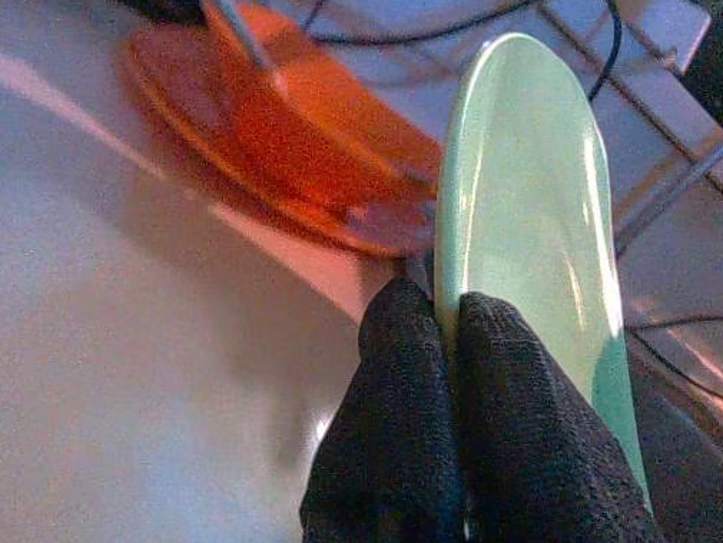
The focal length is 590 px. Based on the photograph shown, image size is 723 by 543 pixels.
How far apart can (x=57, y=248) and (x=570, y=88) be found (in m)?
0.183

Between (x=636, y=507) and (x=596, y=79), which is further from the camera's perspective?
(x=596, y=79)

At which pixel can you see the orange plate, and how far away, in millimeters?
[277,143], 313 millimeters

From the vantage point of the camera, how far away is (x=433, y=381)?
0.068 metres

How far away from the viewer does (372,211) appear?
392 mm

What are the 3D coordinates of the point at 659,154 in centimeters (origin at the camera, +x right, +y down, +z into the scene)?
(30.7, -12.1, 57.8)

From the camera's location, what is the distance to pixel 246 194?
31.5cm

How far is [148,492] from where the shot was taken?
15.9cm

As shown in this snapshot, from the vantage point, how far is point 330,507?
0.062 metres

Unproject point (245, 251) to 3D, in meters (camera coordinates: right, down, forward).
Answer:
(-0.054, -0.009, 0.274)

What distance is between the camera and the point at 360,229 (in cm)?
35.7

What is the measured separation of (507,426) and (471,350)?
0.015 metres

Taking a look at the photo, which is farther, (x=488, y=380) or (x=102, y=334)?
(x=102, y=334)

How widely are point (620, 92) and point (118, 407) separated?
21.37 inches

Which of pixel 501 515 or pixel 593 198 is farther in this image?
pixel 593 198

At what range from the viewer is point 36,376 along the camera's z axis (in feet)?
0.529

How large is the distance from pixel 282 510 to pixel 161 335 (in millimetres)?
72

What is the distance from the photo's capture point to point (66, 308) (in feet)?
0.608
